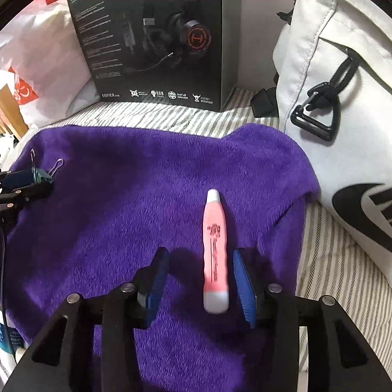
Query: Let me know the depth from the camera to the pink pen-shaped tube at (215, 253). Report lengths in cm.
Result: Roughly 11.5 cm
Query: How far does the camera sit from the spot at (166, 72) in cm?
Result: Roughly 18.8 cm
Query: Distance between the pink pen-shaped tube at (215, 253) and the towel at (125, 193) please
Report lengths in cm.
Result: Roughly 9.5 cm
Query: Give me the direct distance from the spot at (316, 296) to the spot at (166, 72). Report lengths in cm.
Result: Roughly 27.5 cm
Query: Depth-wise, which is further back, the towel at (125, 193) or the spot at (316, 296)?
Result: The towel at (125, 193)
